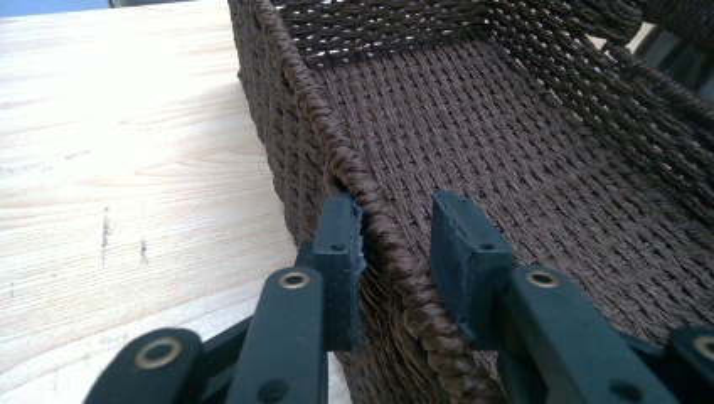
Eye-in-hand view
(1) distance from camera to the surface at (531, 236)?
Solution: About 234 mm from the camera.
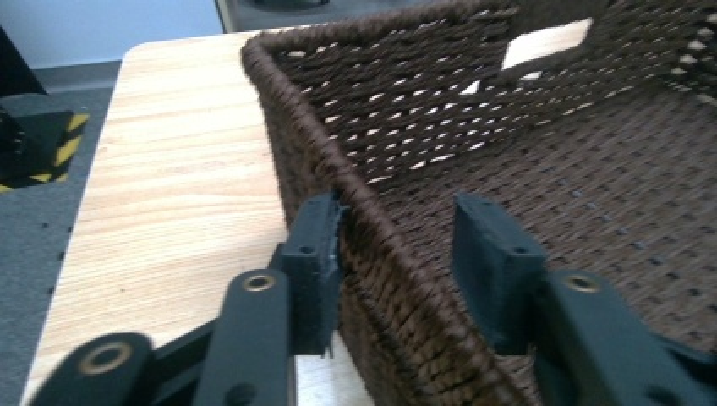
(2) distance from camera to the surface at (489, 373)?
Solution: About 67 mm from the camera.
